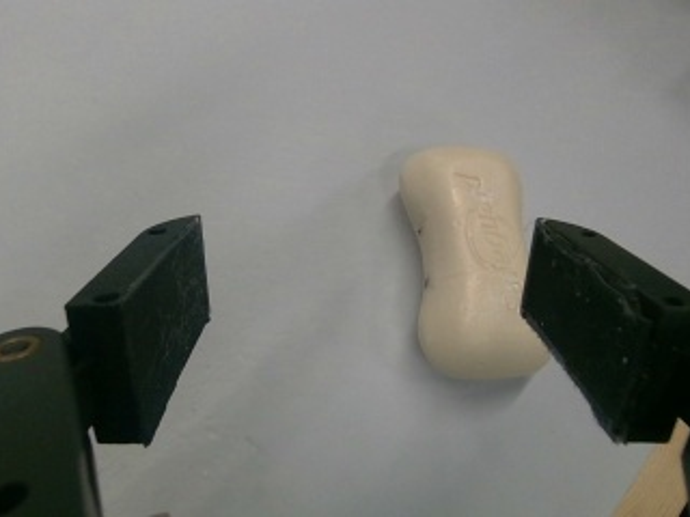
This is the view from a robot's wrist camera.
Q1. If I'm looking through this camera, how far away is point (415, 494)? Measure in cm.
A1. 16.3 centimeters.

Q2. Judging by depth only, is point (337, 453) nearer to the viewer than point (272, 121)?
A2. Yes.

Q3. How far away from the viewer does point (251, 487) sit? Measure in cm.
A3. 15.4 centimeters.

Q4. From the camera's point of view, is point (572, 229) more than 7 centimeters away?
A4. Yes.

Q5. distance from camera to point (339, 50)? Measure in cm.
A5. 23.3 centimeters.

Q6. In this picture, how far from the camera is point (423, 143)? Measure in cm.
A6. 22.2 centimeters.

